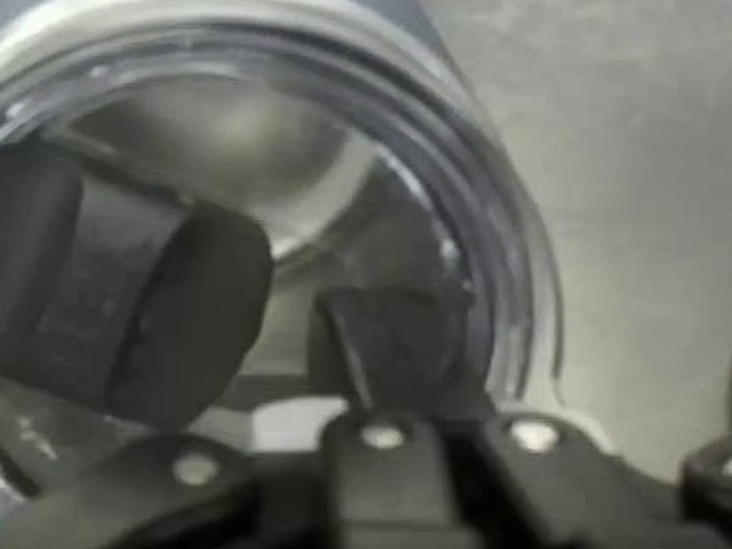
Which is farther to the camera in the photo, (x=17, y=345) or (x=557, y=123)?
(x=557, y=123)

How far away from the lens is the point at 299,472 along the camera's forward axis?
0.132 m

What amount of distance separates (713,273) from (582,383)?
0.120 ft

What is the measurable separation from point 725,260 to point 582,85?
0.169 feet

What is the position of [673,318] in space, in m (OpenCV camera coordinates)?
(0.065, 0.009, 0.302)

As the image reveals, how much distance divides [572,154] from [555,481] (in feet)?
0.541

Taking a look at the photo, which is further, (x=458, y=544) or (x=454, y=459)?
(x=454, y=459)

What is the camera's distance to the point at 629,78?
0.905 feet

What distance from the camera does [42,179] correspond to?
0.538ft

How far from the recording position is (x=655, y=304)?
0.984 ft

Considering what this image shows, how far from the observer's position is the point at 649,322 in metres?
0.302

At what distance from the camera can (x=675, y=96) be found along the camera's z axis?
0.913 ft

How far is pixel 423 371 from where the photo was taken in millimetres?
148

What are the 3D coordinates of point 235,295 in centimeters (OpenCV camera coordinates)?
(-1.7, 0.3, 17.3)

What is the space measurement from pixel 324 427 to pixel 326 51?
0.055 meters

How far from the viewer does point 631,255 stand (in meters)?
0.294

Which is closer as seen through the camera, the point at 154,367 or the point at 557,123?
the point at 154,367
